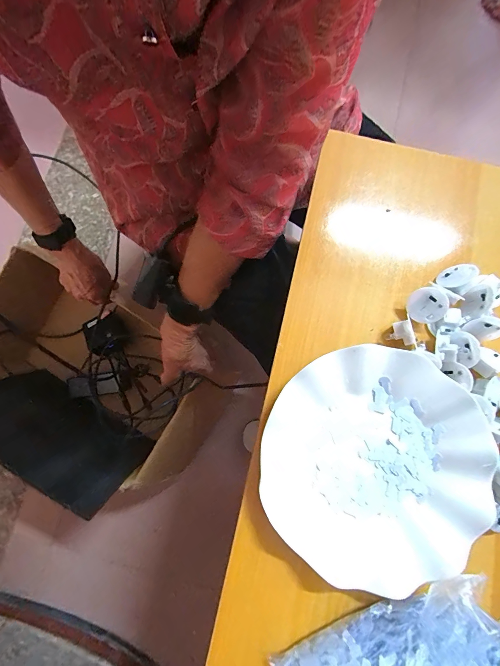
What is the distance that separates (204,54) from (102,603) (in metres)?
0.954

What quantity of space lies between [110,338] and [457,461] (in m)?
0.640

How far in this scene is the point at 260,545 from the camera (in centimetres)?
25.4

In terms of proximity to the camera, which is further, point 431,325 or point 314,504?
point 431,325

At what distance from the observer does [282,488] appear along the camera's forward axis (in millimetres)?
247

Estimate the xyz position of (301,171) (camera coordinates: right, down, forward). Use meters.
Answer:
(0.047, -0.146, 0.278)

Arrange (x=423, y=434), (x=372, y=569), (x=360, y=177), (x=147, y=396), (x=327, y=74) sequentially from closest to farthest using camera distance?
(x=327, y=74) < (x=372, y=569) < (x=423, y=434) < (x=360, y=177) < (x=147, y=396)

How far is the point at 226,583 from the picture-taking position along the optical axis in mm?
249

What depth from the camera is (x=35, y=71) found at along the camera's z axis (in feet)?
0.707

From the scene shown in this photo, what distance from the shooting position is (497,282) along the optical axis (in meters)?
0.284

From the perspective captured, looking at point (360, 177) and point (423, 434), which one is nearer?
point (423, 434)

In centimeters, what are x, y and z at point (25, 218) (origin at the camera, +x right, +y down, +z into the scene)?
(-32.4, -16.6, 44.3)

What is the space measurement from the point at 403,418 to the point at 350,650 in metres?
0.169

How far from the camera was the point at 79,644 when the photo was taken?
630 millimetres

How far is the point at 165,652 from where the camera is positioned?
2.176 feet

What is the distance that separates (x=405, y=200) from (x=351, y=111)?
0.170 meters

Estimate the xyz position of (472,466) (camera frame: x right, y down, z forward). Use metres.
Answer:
(0.184, 0.111, 0.253)

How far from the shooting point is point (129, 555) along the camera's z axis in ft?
2.276

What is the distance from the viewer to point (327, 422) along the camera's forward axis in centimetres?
26.7

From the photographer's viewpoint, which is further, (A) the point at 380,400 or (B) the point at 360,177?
(B) the point at 360,177

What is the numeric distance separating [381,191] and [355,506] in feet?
0.993

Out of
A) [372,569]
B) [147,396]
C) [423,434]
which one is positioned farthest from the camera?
[147,396]

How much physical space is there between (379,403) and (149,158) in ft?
1.075
